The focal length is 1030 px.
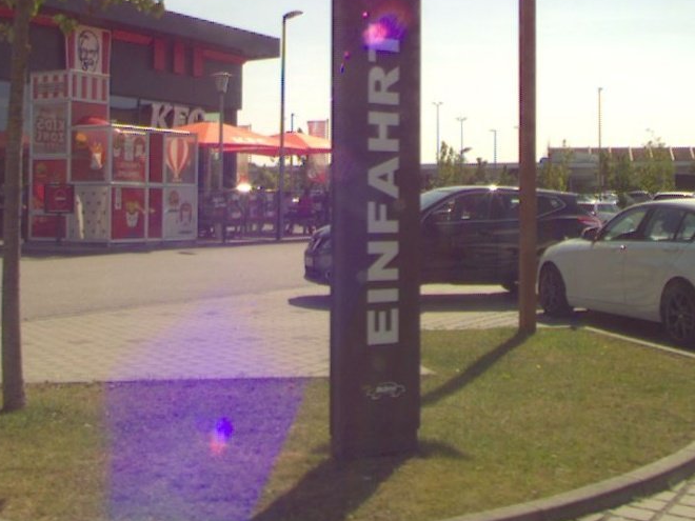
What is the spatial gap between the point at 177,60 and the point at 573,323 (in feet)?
78.0

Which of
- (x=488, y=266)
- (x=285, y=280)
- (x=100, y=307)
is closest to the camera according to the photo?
(x=100, y=307)

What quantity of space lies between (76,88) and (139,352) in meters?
14.3

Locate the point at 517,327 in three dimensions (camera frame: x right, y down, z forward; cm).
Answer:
(190, 71, 1190)

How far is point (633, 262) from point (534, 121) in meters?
1.97

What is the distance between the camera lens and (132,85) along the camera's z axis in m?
31.9

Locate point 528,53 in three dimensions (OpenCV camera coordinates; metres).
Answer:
(1.82, -2.02, 10.42)

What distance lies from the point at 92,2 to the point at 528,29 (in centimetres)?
540

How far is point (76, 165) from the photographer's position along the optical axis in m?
22.6

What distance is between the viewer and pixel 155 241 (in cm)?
2320

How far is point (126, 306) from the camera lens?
43.8 ft

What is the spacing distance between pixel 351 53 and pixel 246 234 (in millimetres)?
25759

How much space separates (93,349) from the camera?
9.64 metres

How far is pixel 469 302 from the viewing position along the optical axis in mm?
14771

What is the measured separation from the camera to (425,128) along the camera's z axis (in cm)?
551

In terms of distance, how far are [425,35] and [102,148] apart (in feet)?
57.3

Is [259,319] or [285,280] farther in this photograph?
[285,280]

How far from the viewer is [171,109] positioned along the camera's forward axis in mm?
33442

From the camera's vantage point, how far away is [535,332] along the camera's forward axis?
10.5 meters

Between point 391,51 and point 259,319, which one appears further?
point 259,319

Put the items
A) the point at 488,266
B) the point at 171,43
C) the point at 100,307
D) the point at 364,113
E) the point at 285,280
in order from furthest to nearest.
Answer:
the point at 171,43 > the point at 285,280 > the point at 488,266 > the point at 100,307 > the point at 364,113

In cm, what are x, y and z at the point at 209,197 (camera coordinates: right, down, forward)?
(-396, -172, 2922)
